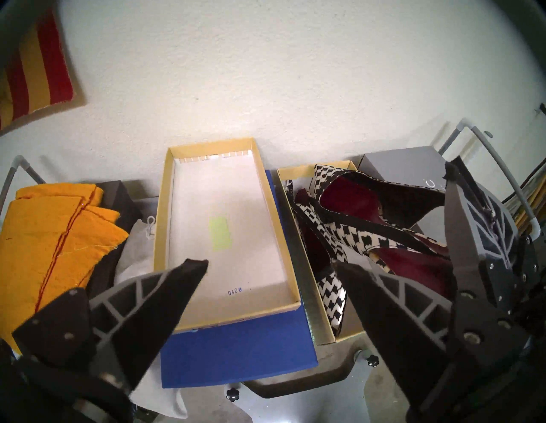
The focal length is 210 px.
Input: Checking: how far is the tan box @ [313, 297] from my camera right now? Answer in centimeters.
Output: 26.4
Input: Depth to pixel [271, 65], please. Answer in centimeters.
Output: 27.2
Input: I'd like the distance from the camera to pixel [263, 257]. Answer in centimeters.
Output: 26.4
Input: What is the direct line distance between pixel [352, 49] and pixel [383, 171]? Answer in centimeters.
Output: 19.7
